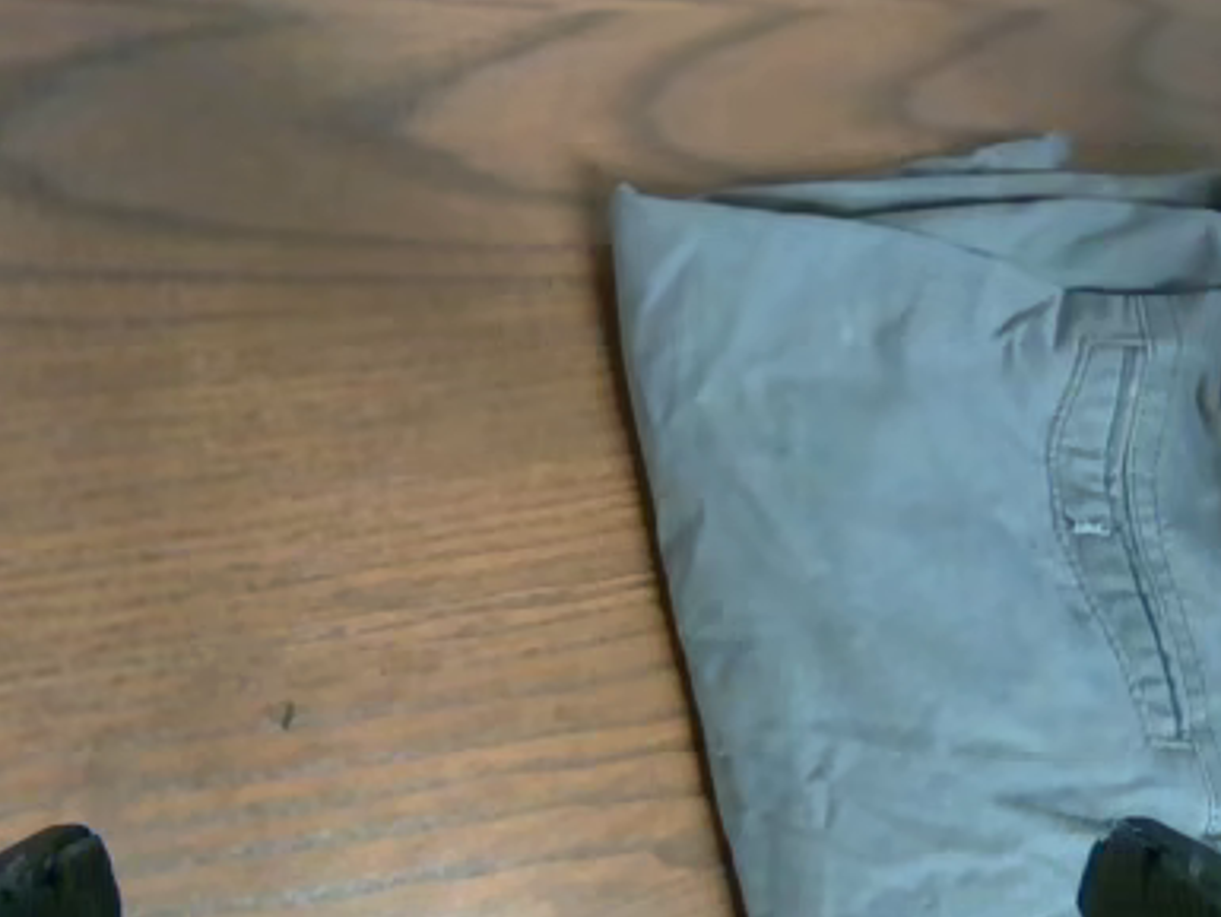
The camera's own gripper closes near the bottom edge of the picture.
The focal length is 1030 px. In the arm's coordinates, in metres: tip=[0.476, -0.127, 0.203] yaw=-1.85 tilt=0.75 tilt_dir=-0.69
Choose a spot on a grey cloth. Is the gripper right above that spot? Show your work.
Grey cloth: at (1051, 404)
Going straight down, the gripper lands at: (339, 784)
Error right in the picture ≈ 0.250 m
Error up in the picture ≈ 0.137 m
Picture right, in the arm's axes = (cos(yaw), sin(yaw)) = (cos(-1.85), sin(-1.85)) = (-0.276, -0.961)
Picture up, in the arm's axes = (-sin(yaw), cos(yaw)) = (0.961, -0.276)
Move = error right × picture right + error up × picture up = 0.250 × (-0.276, -0.961) + 0.137 × (0.961, -0.276) = (0.063, -0.278) m
Target = tip + move = (0.476, -0.127) + (0.063, -0.278) = (0.539, -0.405) m
Distance to move = √(0.063² + (-0.278)²) = 0.285 m
Lined up (within 0.02 m)? 0.285 ≥ 0.02, so no
